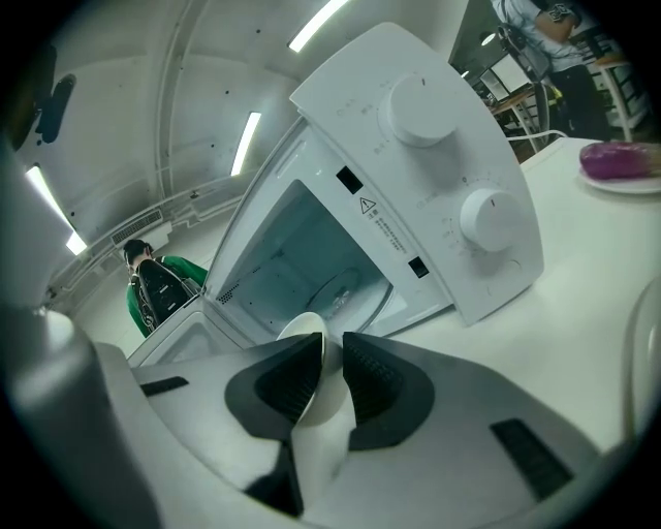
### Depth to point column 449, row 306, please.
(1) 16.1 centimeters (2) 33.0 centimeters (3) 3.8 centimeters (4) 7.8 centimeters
(1) 16.1 centimeters

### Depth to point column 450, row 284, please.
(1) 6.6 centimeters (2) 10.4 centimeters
(2) 10.4 centimeters

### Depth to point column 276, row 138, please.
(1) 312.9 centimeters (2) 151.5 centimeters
(1) 312.9 centimeters

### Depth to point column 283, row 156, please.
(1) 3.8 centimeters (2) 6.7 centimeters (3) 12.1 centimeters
(3) 12.1 centimeters

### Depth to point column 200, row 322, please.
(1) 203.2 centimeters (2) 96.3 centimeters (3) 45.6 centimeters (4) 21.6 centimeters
(4) 21.6 centimeters

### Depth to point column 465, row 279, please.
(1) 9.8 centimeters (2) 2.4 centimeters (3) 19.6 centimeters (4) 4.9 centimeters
(1) 9.8 centimeters

